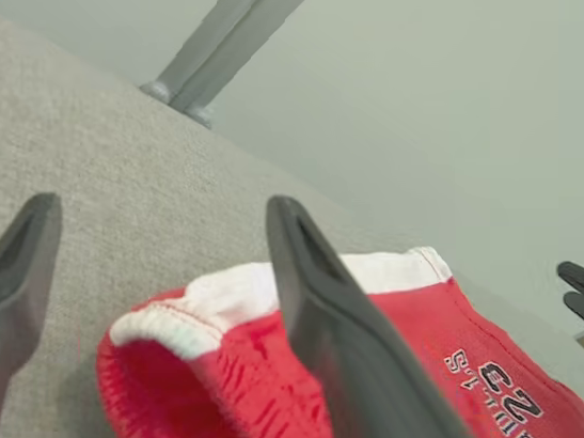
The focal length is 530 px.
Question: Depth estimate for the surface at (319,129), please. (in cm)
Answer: 70.7 cm.

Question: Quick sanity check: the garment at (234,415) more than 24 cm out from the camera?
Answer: No.

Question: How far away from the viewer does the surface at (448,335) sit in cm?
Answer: 33.0 cm.

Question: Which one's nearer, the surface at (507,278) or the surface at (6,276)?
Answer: The surface at (6,276).

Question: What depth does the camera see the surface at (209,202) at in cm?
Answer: 25.2 cm.

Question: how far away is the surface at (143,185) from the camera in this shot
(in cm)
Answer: 22.0 cm.

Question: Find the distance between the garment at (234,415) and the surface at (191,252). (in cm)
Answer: 10.2 cm.

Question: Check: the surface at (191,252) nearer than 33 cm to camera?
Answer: Yes.

